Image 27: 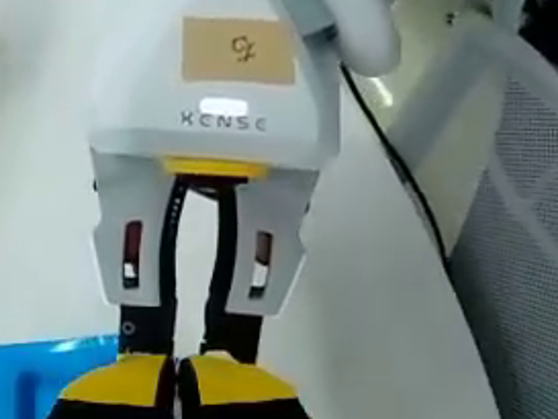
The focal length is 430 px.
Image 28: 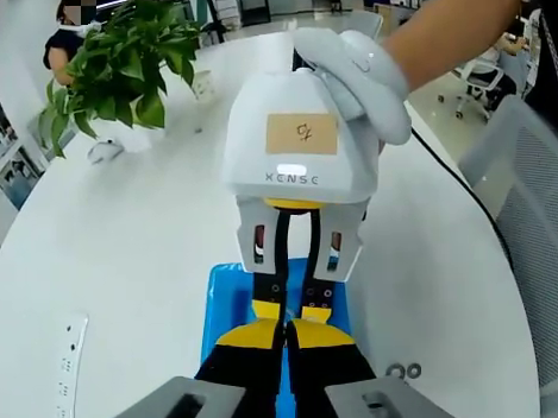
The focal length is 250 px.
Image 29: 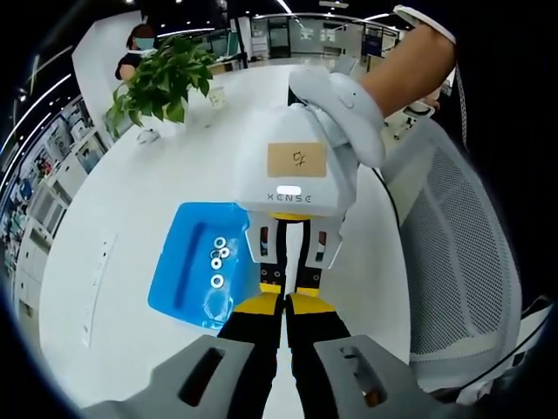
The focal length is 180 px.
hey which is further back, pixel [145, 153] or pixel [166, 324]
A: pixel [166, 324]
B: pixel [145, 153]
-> B
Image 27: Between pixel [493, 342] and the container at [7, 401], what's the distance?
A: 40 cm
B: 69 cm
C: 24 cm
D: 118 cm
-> A
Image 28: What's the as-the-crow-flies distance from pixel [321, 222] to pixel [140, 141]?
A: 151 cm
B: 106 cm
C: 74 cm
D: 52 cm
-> D
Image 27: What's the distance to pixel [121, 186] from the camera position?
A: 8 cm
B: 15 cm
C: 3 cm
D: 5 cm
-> B
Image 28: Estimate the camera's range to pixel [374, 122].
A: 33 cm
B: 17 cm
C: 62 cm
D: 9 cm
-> D
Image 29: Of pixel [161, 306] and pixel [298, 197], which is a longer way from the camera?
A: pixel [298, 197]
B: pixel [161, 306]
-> B
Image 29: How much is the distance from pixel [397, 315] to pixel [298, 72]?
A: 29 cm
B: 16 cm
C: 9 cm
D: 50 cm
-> A
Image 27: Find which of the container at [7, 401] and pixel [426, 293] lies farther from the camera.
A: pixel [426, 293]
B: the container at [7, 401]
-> A
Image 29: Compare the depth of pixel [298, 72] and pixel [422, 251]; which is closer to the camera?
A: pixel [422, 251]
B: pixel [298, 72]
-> B
